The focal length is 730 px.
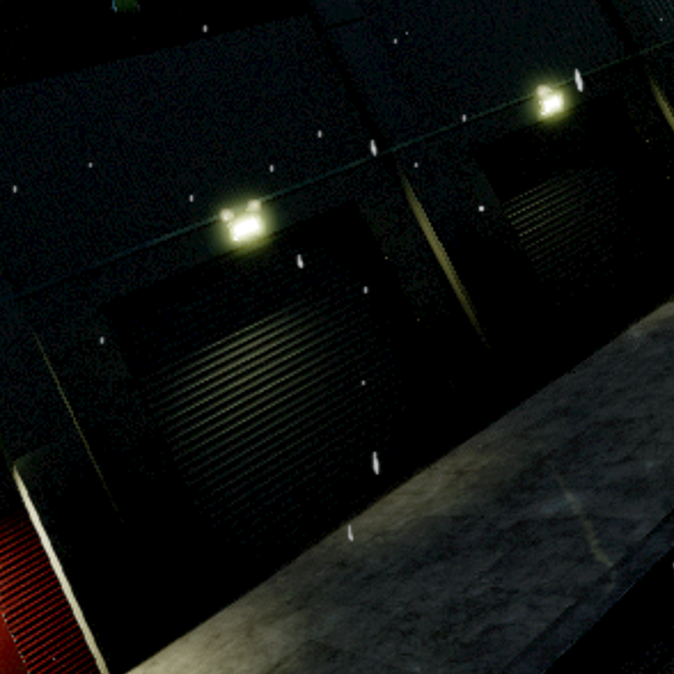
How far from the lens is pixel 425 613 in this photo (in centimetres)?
733

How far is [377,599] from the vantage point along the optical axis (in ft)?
26.5

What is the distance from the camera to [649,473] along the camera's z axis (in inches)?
325

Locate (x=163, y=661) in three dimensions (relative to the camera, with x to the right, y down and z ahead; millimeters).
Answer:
(-2166, 3888, 8954)

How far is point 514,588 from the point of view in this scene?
7082 millimetres

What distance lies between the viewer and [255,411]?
11335 millimetres

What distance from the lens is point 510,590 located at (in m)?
7.08

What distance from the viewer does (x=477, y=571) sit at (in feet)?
25.3

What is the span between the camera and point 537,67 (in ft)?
52.6

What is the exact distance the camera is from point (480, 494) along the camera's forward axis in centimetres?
984

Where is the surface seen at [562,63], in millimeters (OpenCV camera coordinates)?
(4712, -5992, 16481)

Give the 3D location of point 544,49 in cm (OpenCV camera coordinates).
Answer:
(429, -624, 1628)
